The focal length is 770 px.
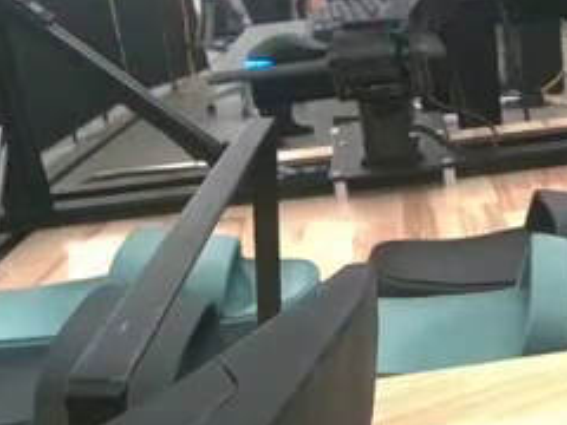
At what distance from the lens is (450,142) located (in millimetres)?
781

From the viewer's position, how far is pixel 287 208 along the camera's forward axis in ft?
2.479

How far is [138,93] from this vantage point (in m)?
0.779

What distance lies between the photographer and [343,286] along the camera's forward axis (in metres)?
0.097

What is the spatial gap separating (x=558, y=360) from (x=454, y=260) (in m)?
0.163

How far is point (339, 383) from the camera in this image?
8.4 centimetres

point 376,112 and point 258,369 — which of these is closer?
point 258,369

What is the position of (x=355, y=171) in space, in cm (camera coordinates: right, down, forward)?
(7.3, -4.1, 76.8)

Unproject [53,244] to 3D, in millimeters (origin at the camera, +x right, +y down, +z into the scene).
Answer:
(-208, 28, 776)

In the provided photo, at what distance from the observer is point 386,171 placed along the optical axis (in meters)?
0.753

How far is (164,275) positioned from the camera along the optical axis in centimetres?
14.5

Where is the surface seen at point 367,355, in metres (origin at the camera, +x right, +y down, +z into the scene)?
(0.011, 0.018, 0.096)

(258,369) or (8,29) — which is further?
(8,29)

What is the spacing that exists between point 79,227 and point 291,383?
76.0 centimetres

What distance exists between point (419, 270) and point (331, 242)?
16.4 centimetres

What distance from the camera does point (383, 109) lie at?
0.744 meters

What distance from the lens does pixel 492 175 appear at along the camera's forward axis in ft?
2.419

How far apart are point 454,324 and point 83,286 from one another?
0.286 meters

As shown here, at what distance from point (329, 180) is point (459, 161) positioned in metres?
0.132
